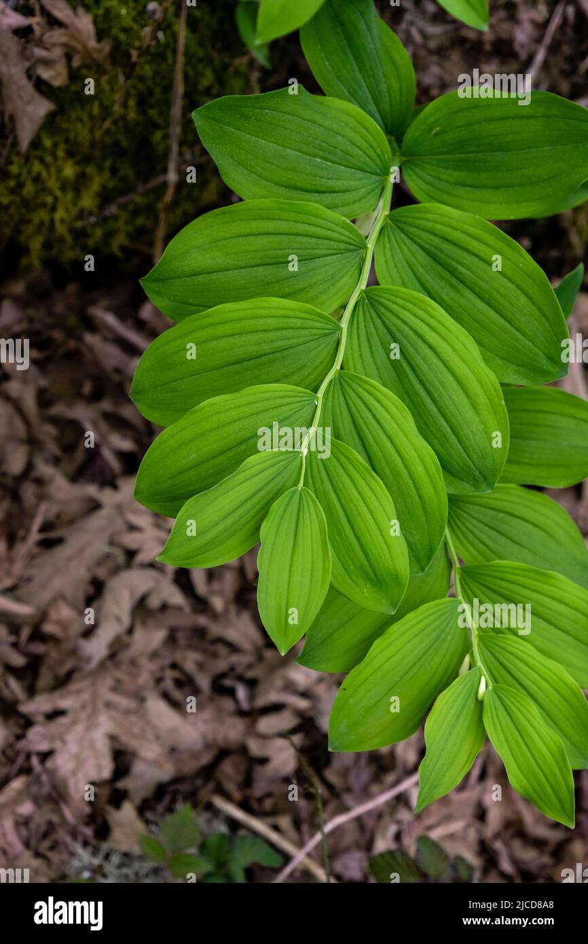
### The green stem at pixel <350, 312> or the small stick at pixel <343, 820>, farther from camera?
the small stick

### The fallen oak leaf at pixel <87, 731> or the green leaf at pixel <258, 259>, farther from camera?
the fallen oak leaf

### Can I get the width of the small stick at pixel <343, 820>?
0.7 cm

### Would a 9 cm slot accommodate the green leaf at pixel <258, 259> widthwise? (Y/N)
Y

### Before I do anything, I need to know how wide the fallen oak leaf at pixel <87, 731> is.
8.2 cm

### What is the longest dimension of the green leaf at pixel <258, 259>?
9.8 cm

